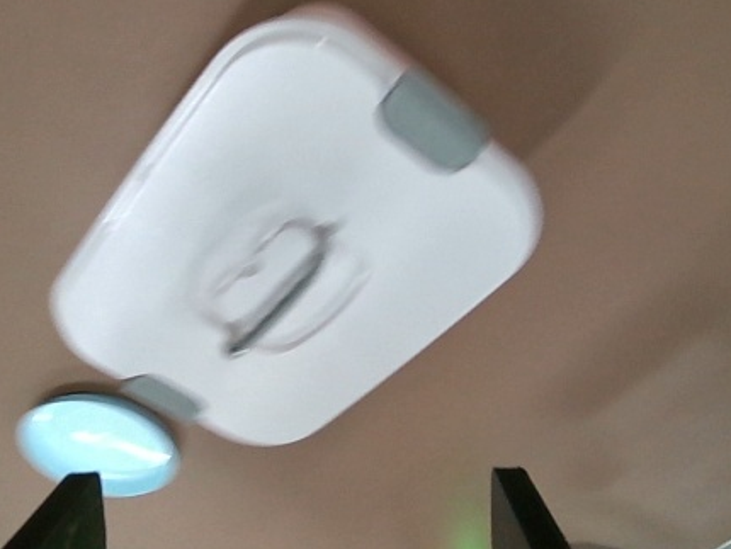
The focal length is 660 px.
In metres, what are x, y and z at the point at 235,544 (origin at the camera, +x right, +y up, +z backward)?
(-0.189, -0.392, -0.964)

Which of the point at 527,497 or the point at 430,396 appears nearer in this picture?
the point at 527,497

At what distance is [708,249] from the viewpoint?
614 mm

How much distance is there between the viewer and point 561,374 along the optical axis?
0.724m

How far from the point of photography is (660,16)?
0.486 meters

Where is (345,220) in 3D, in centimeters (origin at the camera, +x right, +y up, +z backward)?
(-1.3, 3.5, -42.4)

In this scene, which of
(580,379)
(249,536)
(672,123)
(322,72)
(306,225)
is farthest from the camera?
(249,536)

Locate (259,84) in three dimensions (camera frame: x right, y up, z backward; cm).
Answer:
(-6.0, 10.8, -36.6)

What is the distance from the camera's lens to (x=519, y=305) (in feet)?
2.179

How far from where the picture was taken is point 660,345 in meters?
0.692

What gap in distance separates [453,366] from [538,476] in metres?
0.227

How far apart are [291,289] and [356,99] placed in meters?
0.150

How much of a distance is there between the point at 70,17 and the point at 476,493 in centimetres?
71.2

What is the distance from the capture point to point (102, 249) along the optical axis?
17.44 inches

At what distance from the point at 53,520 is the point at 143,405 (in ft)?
2.266

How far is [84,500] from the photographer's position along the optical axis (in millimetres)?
137

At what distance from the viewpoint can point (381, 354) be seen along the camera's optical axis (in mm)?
498

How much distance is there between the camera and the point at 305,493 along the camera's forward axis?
34.56 inches

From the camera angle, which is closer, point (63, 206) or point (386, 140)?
point (386, 140)

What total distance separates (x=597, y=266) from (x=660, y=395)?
204 millimetres

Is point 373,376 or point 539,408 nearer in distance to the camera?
point 373,376

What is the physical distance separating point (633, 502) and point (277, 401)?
561mm

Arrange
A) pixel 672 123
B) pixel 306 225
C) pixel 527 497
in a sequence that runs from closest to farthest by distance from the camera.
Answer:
pixel 527 497, pixel 306 225, pixel 672 123
